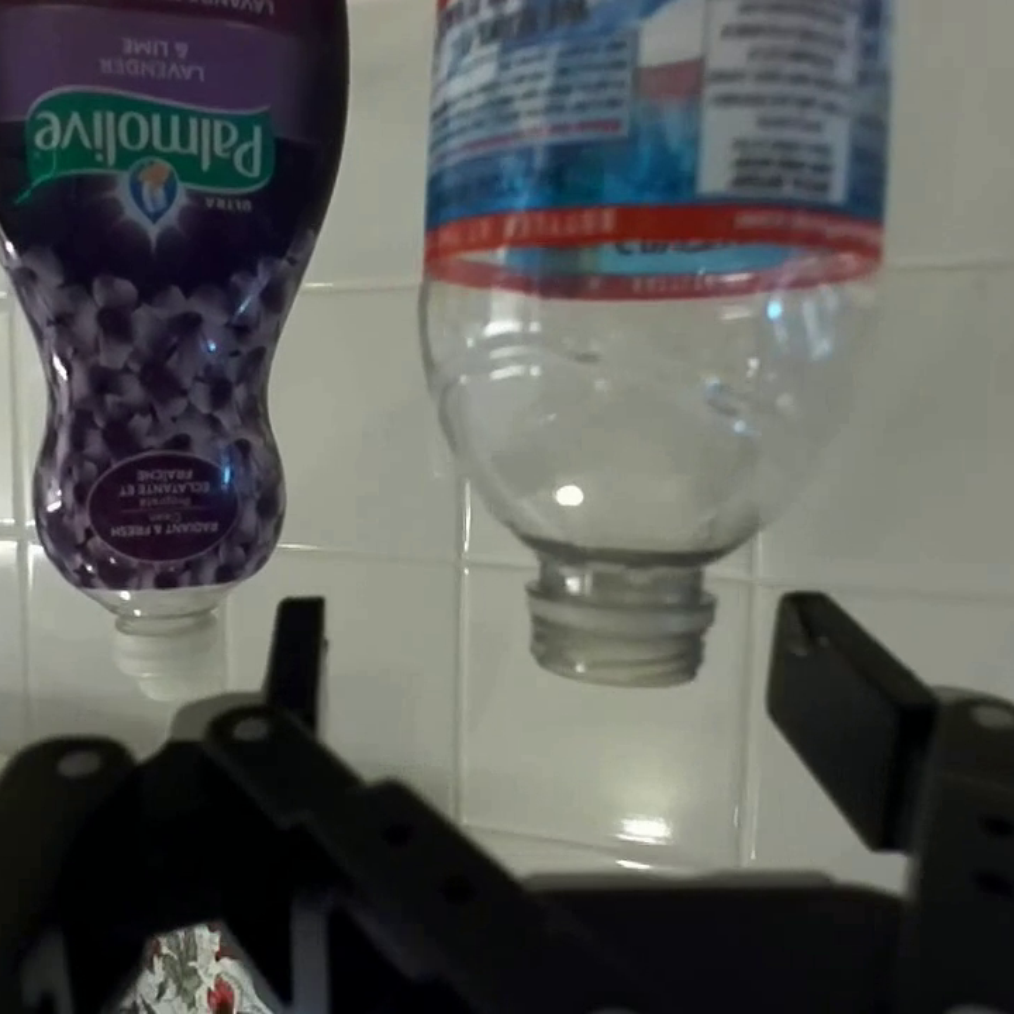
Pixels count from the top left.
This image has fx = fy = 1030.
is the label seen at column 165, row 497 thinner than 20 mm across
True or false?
false
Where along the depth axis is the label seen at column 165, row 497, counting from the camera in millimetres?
258
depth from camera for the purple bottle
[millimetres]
245
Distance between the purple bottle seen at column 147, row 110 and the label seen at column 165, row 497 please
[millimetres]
93
